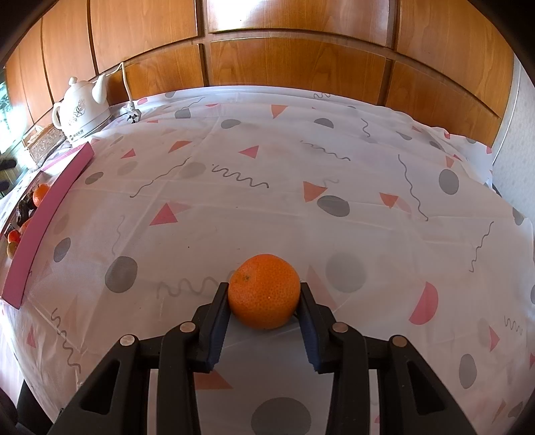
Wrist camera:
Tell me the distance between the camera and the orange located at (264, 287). 96 millimetres.
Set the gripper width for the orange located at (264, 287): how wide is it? Just about 37 millimetres.
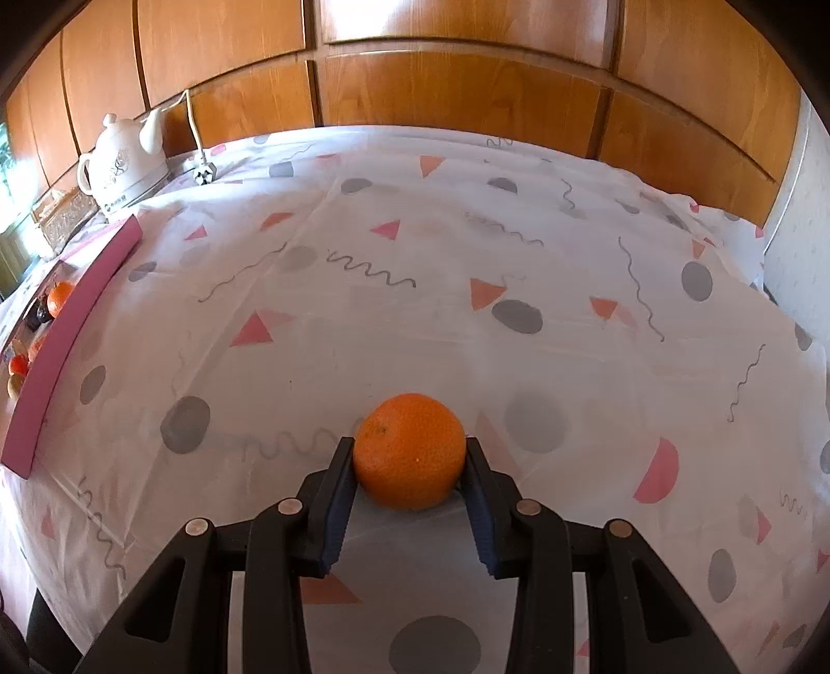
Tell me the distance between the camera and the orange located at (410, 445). 96 millimetres.
